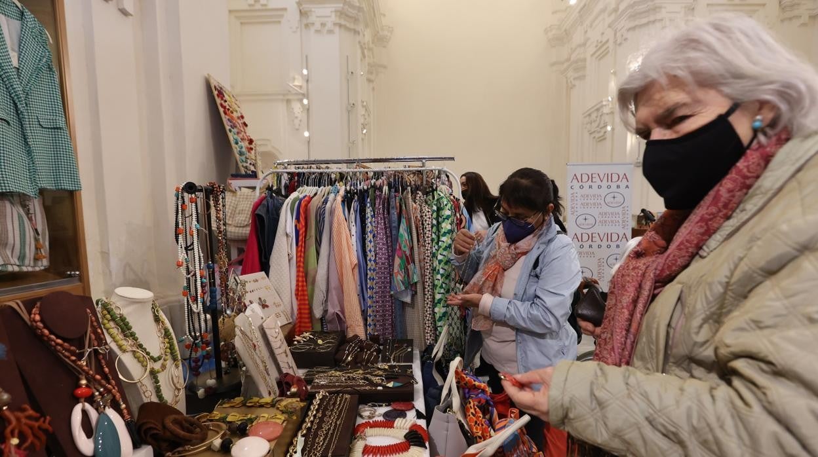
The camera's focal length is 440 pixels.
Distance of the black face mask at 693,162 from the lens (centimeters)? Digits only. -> 59.6
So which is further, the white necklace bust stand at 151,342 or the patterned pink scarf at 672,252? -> white necklace bust stand
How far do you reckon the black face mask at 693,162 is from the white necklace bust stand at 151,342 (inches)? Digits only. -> 41.5
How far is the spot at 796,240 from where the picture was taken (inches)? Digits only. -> 18.5
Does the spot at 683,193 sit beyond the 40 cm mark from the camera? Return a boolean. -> True
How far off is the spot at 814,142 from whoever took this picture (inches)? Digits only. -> 20.0
